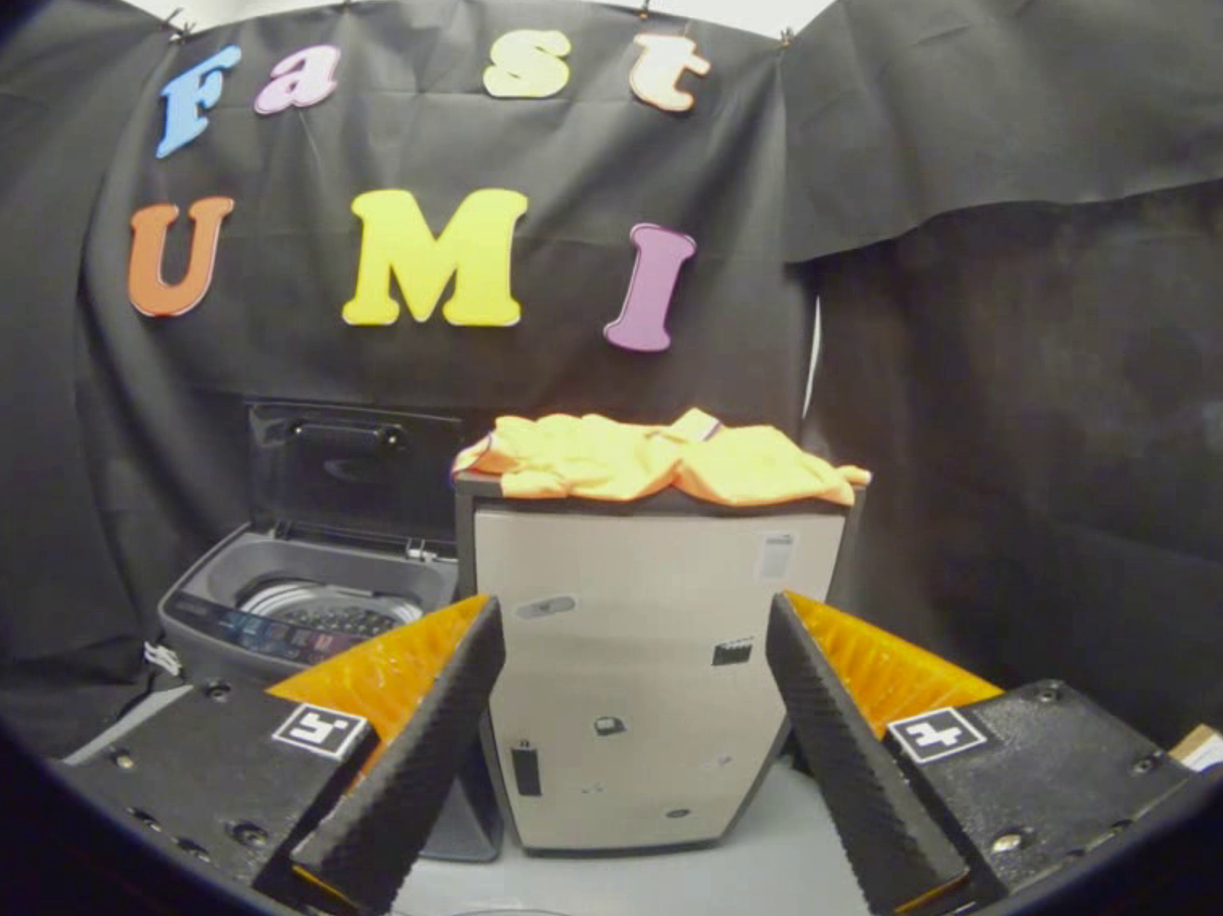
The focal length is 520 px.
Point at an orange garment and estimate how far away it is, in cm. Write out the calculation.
Location: (564, 454)
Edges: (469, 448), (828, 462)
Size in the image = √((828 - 469)² + (462 - 448)²) = 359 px
Actual size ≈ 35.2 cm
Depth = focal length × actual size / size in the image = 520 × 35.2 / 359 = 51.0 cm
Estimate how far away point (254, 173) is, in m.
0.812
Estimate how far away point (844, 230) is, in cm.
88.0
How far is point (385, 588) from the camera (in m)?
0.641
